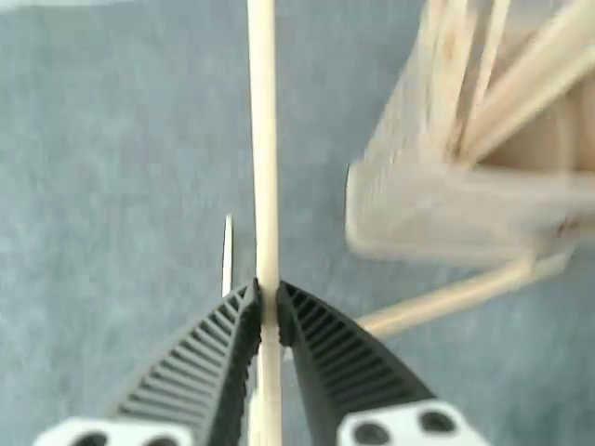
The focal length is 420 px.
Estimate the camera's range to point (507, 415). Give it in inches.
~11.5 inches
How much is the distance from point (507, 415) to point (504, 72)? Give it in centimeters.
~23.1 centimeters
